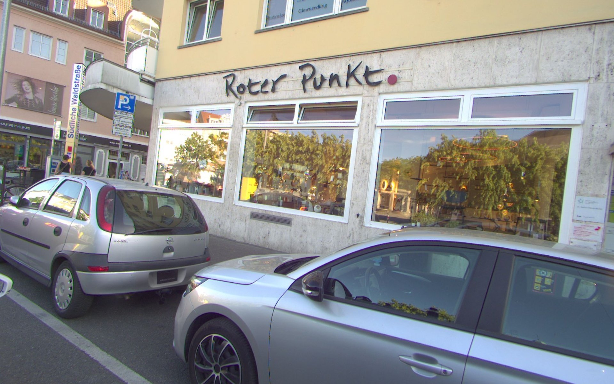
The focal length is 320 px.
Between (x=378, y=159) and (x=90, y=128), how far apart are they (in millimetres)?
25083

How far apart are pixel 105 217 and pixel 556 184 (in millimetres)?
8391

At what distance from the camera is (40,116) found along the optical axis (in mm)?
21783

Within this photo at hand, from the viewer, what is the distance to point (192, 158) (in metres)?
11.3

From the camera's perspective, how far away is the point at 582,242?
4673 mm

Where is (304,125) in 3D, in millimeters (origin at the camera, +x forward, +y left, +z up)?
(7207, 86, 1638)

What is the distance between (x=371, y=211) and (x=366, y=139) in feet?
4.71

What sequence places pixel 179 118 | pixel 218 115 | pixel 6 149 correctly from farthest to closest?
1. pixel 6 149
2. pixel 218 115
3. pixel 179 118

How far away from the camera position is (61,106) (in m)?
22.4

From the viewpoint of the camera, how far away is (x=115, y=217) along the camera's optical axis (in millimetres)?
3233

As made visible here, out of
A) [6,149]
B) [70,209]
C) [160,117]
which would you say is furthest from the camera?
[6,149]

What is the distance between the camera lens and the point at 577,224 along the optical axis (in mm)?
4745

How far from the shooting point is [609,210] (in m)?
4.57

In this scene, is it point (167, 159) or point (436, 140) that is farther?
point (167, 159)

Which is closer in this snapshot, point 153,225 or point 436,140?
point 153,225

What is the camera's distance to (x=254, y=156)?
340 inches

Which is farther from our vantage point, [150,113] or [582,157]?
[150,113]

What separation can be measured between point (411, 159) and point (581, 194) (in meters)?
6.72

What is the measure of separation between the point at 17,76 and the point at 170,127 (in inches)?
771

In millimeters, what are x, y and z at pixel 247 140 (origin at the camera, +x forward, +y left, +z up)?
(8387, 1602, 1538)

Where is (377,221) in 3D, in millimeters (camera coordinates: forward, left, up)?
(6462, -1406, -418)

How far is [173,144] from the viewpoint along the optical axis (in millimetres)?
10654

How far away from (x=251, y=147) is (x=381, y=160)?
11.9 feet
